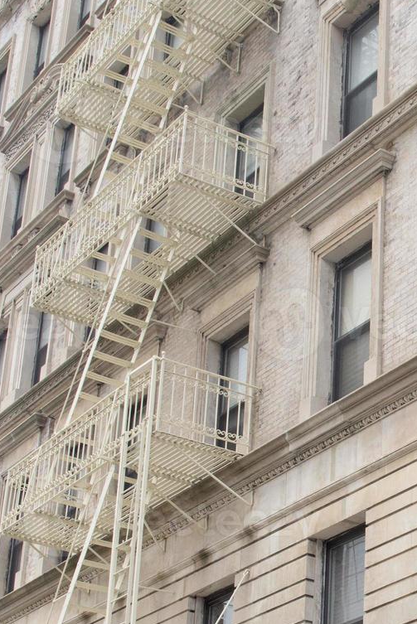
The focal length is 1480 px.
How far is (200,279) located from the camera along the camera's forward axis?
23481 millimetres

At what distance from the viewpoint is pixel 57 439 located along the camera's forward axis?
23965 millimetres

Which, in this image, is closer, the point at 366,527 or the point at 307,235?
the point at 366,527

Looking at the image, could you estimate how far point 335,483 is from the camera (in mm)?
18382

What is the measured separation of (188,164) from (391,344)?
16.7 ft

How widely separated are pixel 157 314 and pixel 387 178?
20.6ft

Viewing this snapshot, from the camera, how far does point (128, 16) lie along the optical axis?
2657cm

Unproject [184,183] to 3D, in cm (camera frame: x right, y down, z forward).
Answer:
(-36, -190, 2199)

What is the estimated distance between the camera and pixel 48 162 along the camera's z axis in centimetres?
3289

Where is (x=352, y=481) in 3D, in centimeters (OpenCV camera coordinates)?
(177, 207, 1810)

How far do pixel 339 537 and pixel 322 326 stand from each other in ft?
10.2

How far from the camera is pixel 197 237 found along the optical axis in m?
23.1

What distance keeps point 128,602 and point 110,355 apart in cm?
648

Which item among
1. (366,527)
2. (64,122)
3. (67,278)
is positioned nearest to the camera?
(366,527)

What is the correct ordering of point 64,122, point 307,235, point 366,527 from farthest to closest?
point 64,122 > point 307,235 > point 366,527

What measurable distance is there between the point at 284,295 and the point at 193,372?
236 cm

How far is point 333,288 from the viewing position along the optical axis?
20516mm

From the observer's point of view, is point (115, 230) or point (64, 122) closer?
point (115, 230)

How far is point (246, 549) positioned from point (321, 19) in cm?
818

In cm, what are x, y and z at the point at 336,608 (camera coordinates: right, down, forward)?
(158, 367, 1826)

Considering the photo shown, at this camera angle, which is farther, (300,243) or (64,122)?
(64,122)

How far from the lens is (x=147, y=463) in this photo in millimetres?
19614

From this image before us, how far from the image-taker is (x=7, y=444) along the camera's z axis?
30136 mm
